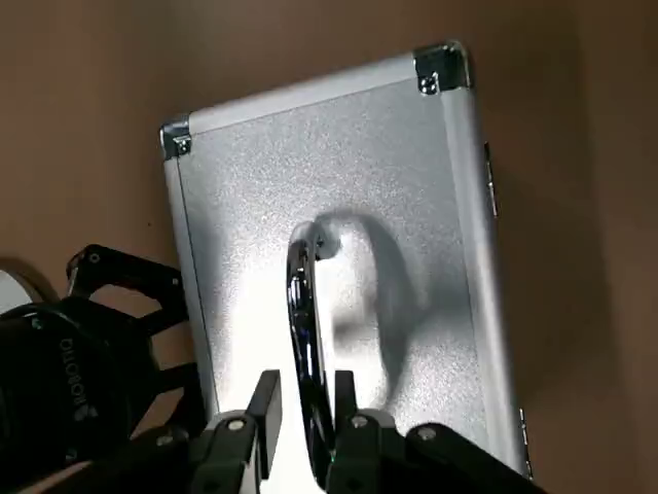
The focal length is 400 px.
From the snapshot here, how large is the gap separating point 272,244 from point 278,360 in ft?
0.18

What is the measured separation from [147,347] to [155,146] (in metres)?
0.25

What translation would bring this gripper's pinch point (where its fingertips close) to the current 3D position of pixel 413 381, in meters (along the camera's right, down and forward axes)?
(0.045, 0.004, 0.019)

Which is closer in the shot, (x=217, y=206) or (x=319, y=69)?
(x=217, y=206)

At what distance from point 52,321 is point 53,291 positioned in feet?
1.05

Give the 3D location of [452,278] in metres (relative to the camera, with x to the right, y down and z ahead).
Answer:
(0.051, 0.012, 0.167)

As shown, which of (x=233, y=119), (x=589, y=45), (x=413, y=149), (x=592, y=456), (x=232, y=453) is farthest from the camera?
(x=592, y=456)

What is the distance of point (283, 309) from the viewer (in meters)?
0.19

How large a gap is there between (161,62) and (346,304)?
0.34 meters

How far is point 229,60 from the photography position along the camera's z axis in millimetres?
361

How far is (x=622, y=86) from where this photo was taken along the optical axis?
27.4 cm

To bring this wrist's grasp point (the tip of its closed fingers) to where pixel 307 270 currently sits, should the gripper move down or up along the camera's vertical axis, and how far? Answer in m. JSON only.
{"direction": "up", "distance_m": 0.047}

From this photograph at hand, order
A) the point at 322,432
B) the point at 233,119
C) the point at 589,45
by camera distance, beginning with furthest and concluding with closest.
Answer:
the point at 589,45 → the point at 233,119 → the point at 322,432

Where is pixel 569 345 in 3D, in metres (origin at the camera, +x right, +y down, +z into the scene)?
(0.179, 0.073, 0.297)

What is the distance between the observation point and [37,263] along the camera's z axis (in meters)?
0.45

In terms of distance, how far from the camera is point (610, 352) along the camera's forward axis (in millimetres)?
289

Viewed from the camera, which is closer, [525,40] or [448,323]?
[448,323]

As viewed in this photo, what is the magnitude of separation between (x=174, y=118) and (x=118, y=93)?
263 millimetres

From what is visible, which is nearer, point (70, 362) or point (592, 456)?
point (70, 362)

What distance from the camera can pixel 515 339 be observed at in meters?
0.31

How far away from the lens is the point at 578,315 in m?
0.29

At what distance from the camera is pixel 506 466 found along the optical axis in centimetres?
9.0

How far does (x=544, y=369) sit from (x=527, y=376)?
0.042 feet

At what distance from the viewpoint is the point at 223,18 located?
36.0 centimetres

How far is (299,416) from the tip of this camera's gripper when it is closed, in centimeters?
4.1

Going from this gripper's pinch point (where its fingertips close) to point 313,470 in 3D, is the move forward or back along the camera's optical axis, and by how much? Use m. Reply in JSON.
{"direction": "back", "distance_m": 0.020}

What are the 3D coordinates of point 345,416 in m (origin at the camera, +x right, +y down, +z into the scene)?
(0.005, 0.049, 0.115)
